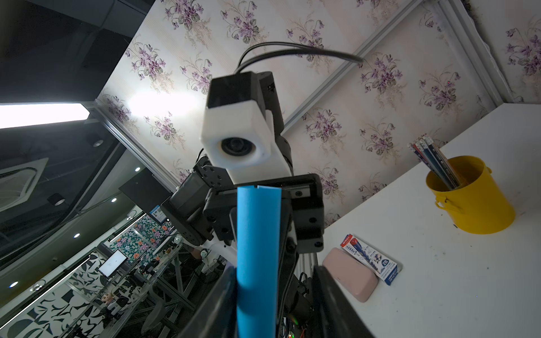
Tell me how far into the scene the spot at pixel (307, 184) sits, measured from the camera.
0.156 m
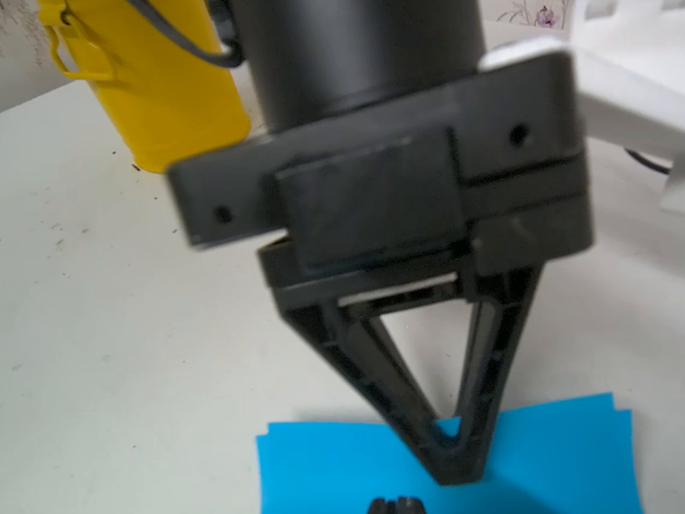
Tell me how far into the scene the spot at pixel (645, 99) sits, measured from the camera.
0.080 m
